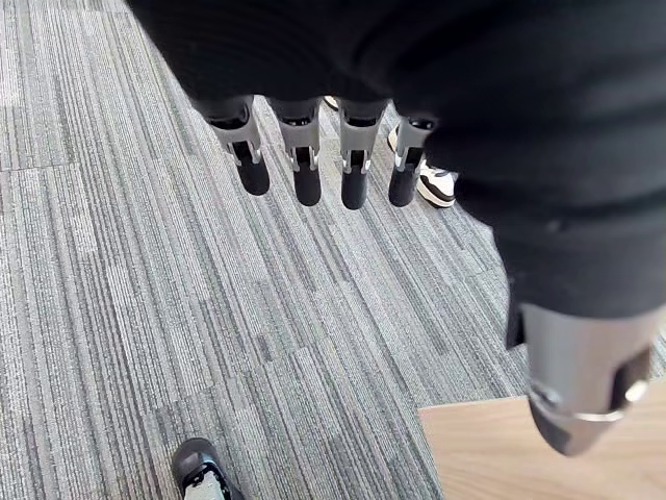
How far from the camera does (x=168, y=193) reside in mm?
611

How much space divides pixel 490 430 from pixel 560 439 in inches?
14.14

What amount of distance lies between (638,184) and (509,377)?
77.0 cm

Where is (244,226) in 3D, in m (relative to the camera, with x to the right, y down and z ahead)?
(-0.198, -0.065, 0.634)

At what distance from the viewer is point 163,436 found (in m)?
0.446

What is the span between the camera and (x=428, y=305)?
2.294 ft

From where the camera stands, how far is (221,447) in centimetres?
46.2

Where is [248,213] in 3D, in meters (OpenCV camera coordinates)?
(-0.194, -0.095, 0.651)

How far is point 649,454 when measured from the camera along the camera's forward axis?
0.239 meters

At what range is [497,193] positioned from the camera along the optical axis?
0.161ft

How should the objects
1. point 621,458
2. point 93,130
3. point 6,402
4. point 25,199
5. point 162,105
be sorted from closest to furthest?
point 621,458 → point 6,402 → point 25,199 → point 93,130 → point 162,105

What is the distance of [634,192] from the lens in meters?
0.040

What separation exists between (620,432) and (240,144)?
0.352m

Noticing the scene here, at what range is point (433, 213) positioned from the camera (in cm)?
84.2

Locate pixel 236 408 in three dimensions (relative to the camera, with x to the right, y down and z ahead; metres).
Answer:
(-0.163, 0.230, 0.489)

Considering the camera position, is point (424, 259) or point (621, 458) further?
point (424, 259)

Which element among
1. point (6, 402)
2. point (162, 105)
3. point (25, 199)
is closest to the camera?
point (6, 402)

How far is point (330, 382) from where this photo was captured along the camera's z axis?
0.553 metres

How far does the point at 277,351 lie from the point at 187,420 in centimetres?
15.9

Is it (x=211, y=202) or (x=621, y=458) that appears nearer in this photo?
(x=621, y=458)

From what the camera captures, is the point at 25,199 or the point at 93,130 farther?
the point at 93,130

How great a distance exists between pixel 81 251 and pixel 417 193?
73.2cm

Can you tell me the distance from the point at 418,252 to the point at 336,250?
0.211 m
